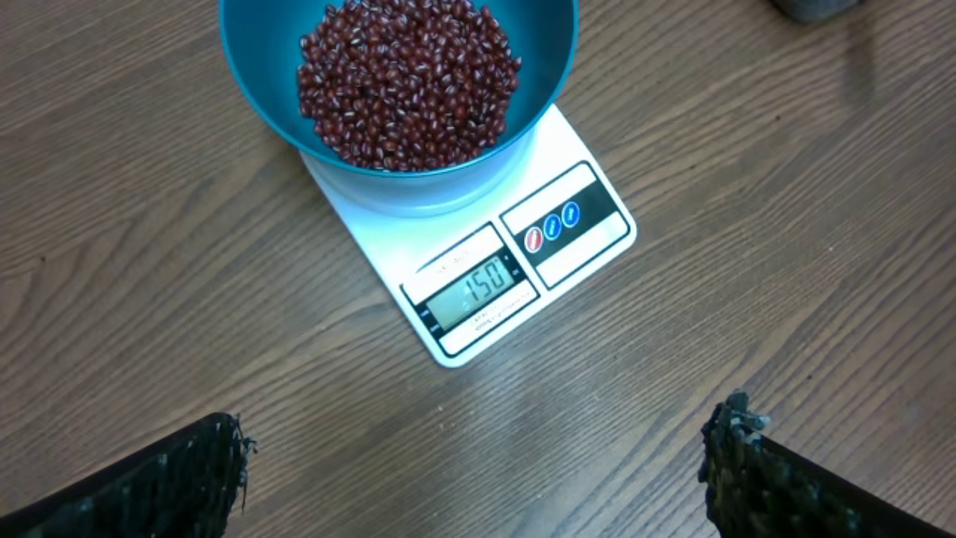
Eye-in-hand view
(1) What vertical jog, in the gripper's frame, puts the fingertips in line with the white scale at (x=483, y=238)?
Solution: Down by 0.04 m
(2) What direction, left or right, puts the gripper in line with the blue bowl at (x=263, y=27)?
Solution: Left
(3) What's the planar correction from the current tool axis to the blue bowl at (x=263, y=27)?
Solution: Left by 0.11 m and up by 0.08 m
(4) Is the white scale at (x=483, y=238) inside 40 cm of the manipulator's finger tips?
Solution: Yep
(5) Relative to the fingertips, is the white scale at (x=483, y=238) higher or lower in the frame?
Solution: Higher
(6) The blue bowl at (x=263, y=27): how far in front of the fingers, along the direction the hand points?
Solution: 0.20 m
